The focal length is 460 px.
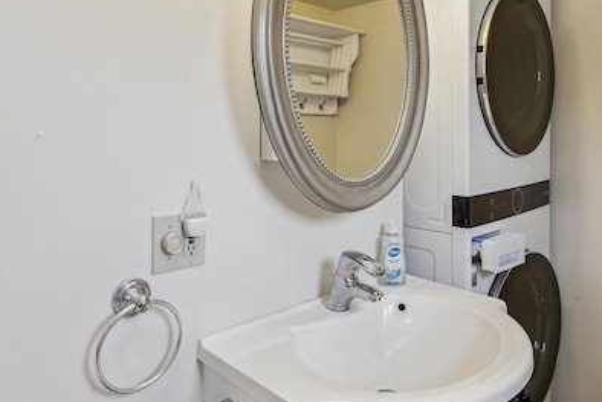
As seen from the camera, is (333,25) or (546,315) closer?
(333,25)

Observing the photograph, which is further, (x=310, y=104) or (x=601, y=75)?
(x=601, y=75)

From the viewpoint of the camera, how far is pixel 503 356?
0.97m

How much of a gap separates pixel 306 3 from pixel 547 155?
54.6 inches

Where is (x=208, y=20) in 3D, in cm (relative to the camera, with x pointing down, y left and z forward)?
(-42, 21, 102)

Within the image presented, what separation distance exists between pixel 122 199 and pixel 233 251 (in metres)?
0.30

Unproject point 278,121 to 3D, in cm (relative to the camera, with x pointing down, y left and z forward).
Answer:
(-18, 5, 103)

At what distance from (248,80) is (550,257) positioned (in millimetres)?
1688

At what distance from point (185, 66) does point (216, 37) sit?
0.36 ft

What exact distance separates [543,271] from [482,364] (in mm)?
968

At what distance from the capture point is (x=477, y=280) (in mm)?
1572

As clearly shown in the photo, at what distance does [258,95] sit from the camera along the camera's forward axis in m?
1.03

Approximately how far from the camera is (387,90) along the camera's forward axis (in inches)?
52.1

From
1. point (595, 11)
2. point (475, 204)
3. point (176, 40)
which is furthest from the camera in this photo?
point (595, 11)

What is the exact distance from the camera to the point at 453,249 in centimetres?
154

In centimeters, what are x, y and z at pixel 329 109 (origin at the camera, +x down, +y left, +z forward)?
(-25, -7, 120)

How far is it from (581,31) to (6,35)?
6.83 feet

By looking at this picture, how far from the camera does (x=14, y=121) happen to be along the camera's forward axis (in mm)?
793

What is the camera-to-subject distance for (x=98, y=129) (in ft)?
2.91

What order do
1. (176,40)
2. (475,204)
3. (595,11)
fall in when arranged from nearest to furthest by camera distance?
(176,40) < (475,204) < (595,11)

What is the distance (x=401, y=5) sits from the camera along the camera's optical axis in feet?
4.30

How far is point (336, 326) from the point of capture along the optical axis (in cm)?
120

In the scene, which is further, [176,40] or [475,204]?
[475,204]
